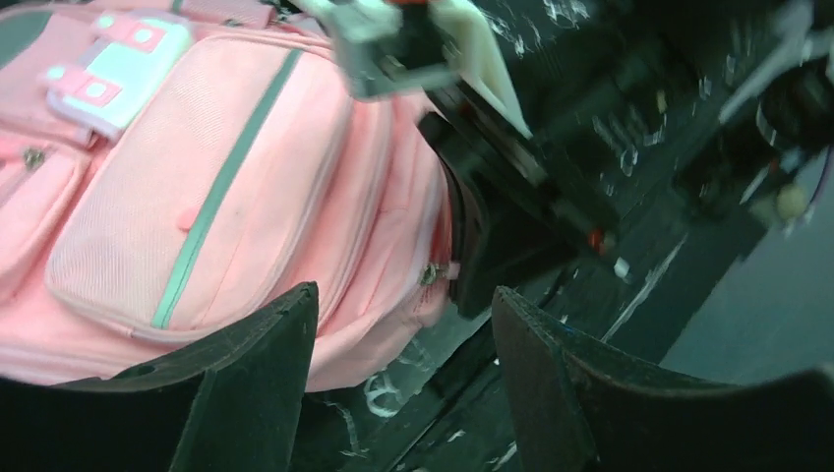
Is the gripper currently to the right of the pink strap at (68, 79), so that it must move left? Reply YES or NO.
YES

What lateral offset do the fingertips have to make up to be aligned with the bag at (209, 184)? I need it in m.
0.131 m to the left

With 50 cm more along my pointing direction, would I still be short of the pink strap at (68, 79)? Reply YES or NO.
NO

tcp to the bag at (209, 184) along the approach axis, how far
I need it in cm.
12.7 cm

